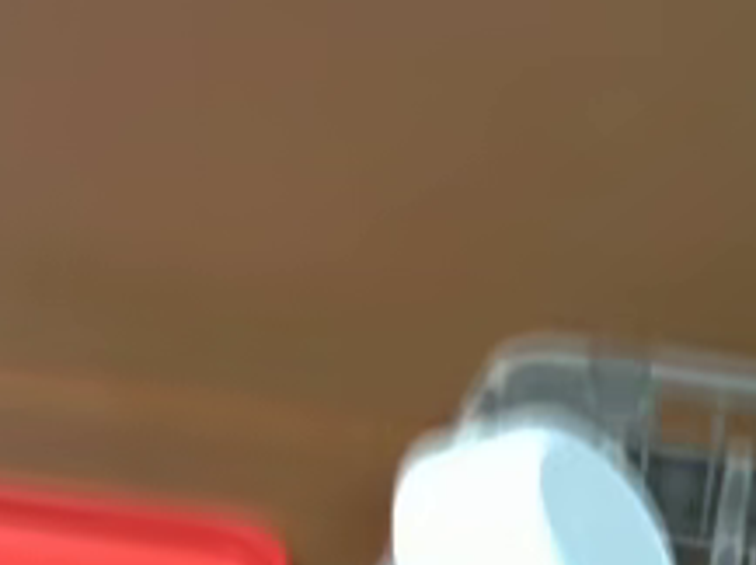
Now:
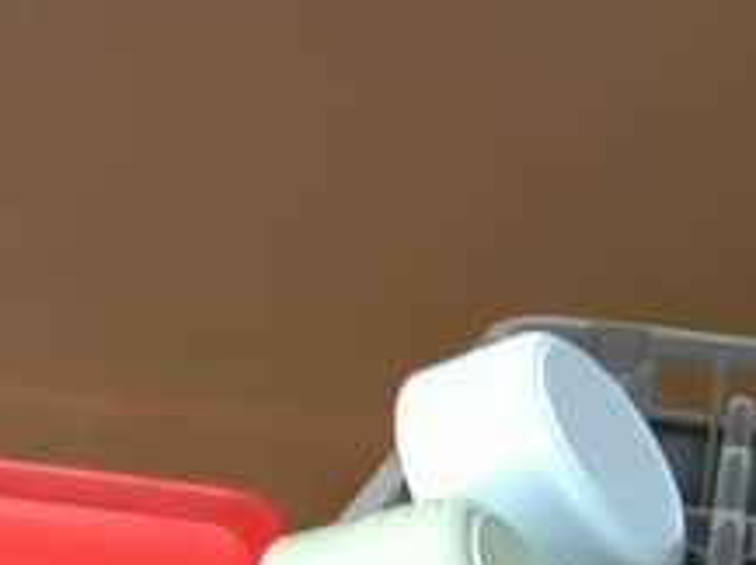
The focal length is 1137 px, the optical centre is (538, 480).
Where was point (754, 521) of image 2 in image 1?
[751, 554]
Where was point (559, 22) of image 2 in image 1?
[560, 28]
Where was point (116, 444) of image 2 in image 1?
[122, 453]
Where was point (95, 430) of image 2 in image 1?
[101, 434]
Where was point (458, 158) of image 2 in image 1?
[456, 164]
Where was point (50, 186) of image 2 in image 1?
[41, 183]
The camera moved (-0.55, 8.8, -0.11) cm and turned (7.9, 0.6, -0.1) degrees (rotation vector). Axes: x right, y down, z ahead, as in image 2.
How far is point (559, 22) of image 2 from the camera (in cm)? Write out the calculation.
Match in image 1: (560, 28)
Lens distortion: small
Corrected for the turn = (560, 28) rotated by (-7.9, -0.6, 0.1) degrees = (548, 201)
Disparity in y = 201 − 22 = 179 px
Pixels from centre = 201 − 480 = -279 px
Depth = (focal length × move down − pixels from centre × move ahead) / disparity = (1137 × 8.8 − (-279) × (-0.11)) / 179 = (10005.6 − 30.69) / 179 = 9974.91 / 179 = 55.7 cm
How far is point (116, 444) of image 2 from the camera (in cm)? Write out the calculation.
Match in image 1: (122, 453)
Lens distortion: small
Corrected for the turn = (122, 453) rotated by (-7.9, -0.6, 0.1) degrees = (106, 610)
Disparity in y = 610 − 444 = 166 px
Pixels from centre = 610 − 480 = 130 px
Depth = (focal length × move down − pixels from centre × move ahead) / disparity = (1137 × 8.8 − 130 × (-0.11)) / 166 = (10005.6 − (-14.3)) / 166 = 10019.9 / 166 = 60.4 cm
